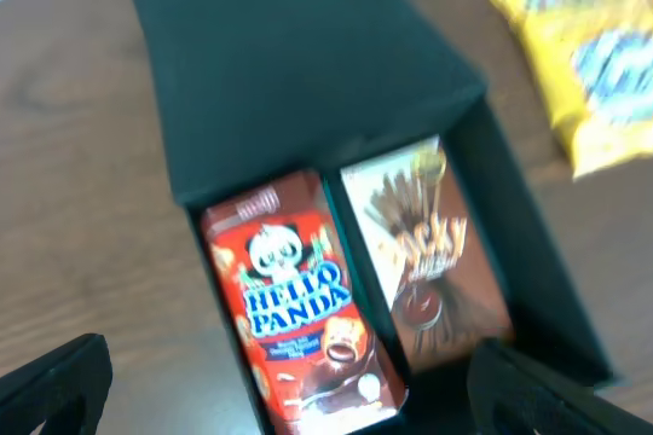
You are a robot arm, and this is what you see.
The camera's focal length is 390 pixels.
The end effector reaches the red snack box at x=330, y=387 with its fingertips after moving 1 in right, 4 in down and 3 in forward.
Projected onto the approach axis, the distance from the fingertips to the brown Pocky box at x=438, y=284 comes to 6 in.
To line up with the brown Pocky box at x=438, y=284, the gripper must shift right.
